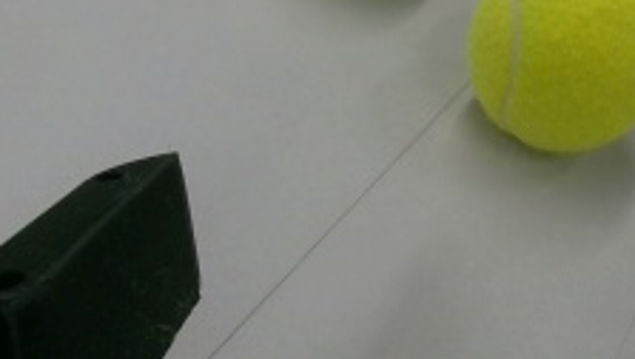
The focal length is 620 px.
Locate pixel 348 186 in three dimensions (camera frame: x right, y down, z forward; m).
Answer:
(0.011, 0.002, 0.203)

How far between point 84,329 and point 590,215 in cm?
17.1

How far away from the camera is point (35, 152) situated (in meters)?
0.21

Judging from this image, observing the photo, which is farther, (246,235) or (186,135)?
(186,135)

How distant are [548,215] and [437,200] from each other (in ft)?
0.12

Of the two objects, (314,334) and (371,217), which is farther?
(371,217)

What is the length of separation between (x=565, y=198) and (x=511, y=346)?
62mm

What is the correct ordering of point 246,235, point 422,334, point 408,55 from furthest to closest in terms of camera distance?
1. point 408,55
2. point 246,235
3. point 422,334

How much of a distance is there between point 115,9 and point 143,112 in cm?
5.8

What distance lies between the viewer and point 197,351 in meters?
0.17

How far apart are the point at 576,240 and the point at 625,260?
1.7 cm

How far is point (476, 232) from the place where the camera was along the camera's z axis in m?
0.19

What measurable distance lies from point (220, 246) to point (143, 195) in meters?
0.10

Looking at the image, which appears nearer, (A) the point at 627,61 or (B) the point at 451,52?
(A) the point at 627,61

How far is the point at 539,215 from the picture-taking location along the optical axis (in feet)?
0.64

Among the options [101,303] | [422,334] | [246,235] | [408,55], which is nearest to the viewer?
[101,303]

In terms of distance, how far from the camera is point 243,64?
240 mm

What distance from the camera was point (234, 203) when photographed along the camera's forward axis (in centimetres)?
19.8

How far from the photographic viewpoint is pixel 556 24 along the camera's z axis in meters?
0.17

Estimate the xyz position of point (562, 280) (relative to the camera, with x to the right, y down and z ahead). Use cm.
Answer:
(7.5, 3.1, 17.9)

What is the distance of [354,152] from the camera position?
0.697ft

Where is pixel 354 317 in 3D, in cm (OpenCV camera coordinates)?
(1.1, 3.9, 17.2)

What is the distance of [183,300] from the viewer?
9.6 centimetres
